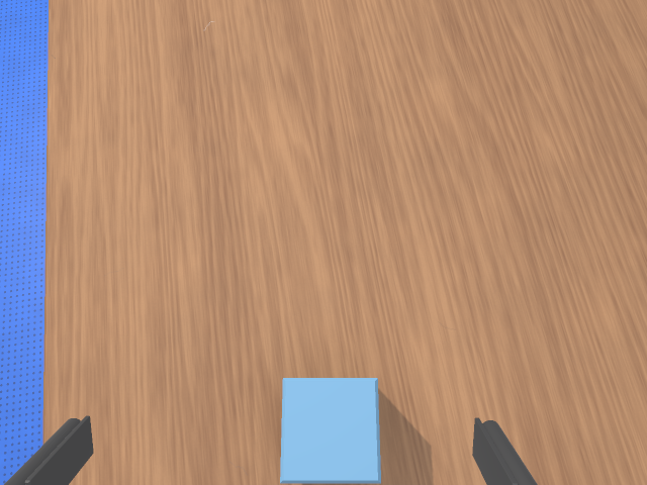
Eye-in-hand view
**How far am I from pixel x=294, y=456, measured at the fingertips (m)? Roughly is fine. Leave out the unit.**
0.09

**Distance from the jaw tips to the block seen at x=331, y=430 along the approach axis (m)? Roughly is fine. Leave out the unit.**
0.07

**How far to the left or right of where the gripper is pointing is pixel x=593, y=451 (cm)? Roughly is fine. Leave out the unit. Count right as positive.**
14

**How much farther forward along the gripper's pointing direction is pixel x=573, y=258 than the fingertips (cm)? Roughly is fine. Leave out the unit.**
15

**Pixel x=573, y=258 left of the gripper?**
No.

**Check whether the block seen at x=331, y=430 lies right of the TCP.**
Yes.

